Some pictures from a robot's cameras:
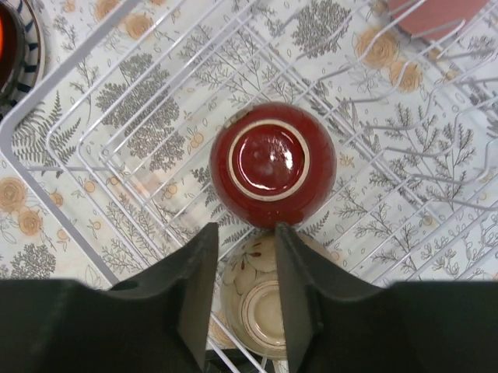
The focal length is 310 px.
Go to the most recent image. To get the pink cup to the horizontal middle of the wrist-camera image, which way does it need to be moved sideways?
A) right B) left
B

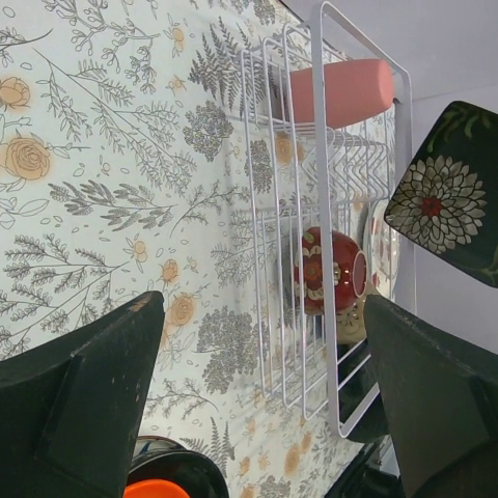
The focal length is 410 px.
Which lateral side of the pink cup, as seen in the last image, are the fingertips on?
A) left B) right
A

